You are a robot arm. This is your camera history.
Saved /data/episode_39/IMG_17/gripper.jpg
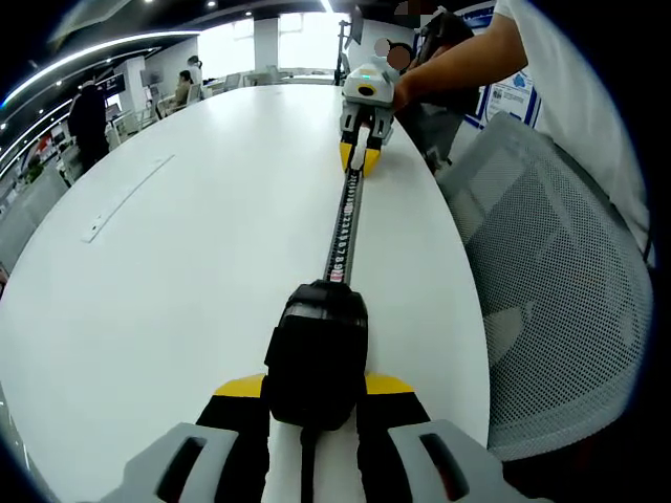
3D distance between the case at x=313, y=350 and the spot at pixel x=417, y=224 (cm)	24
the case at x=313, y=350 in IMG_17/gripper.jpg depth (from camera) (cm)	9
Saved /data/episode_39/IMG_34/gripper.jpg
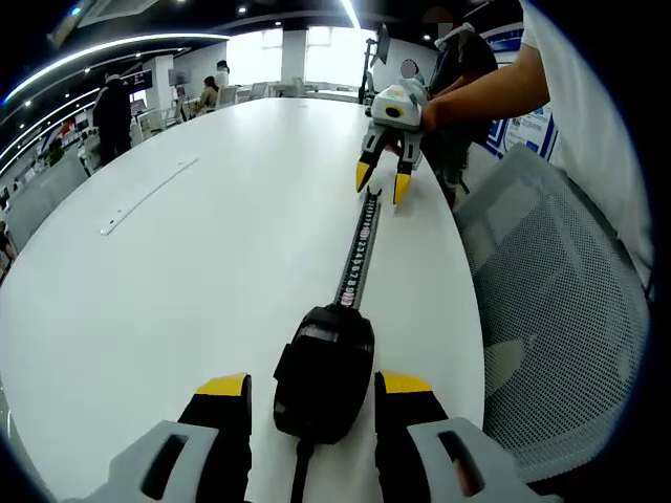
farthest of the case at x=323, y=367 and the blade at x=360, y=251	blade
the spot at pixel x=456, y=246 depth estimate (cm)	30
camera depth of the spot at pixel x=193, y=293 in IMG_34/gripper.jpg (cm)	21
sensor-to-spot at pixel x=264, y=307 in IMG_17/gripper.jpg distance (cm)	19
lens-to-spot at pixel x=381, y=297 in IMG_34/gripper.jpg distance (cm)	23
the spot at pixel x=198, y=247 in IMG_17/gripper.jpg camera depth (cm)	23
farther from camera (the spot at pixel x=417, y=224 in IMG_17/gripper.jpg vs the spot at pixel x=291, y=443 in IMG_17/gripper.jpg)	spot at pixel x=417, y=224 in IMG_17/gripper.jpg
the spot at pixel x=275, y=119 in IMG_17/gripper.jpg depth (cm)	55
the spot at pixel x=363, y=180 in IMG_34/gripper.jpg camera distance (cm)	33
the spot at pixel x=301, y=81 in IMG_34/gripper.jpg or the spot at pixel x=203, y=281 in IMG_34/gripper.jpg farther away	spot at pixel x=301, y=81 in IMG_34/gripper.jpg
